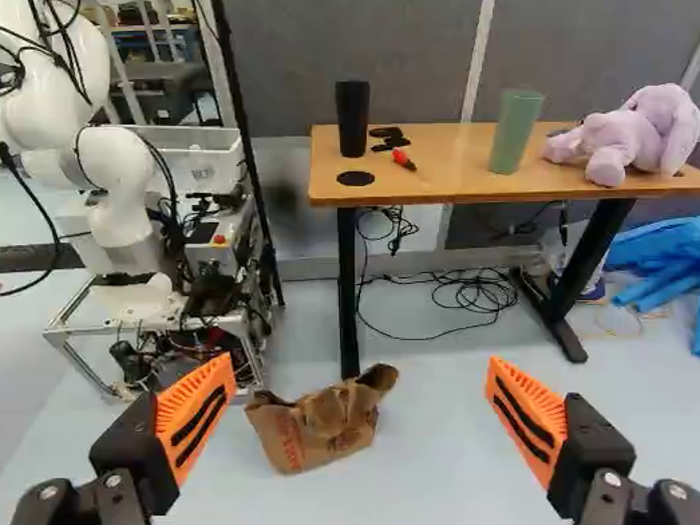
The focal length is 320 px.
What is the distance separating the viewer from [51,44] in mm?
550

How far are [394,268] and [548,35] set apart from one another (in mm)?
1022

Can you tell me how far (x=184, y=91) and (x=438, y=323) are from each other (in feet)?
9.94

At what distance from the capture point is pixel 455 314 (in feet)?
4.57

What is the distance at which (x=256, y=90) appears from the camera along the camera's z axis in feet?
3.72

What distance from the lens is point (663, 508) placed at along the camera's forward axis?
86mm

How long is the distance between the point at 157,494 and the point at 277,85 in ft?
4.04

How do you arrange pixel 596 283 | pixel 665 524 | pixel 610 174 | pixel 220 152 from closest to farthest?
1. pixel 665 524
2. pixel 610 174
3. pixel 220 152
4. pixel 596 283

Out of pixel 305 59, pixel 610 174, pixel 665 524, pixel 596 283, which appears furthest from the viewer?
pixel 596 283

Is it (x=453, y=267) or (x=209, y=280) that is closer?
(x=209, y=280)

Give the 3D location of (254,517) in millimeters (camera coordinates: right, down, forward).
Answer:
(-255, 680, 789)

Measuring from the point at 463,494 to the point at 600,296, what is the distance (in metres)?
1.11

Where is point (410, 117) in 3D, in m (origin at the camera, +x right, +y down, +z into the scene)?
(0.223, -0.530, 1.236)

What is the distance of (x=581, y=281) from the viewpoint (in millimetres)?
1158

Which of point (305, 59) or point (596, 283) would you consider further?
point (596, 283)

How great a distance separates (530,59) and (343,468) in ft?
4.92

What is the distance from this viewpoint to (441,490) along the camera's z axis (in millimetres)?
826

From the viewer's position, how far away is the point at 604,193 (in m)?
0.76

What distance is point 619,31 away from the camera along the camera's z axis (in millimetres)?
1140

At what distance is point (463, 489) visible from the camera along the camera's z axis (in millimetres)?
827

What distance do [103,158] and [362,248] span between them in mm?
972

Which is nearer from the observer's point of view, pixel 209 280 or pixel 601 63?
pixel 209 280

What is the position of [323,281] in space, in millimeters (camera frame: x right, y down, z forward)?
(-131, 99, 1589)
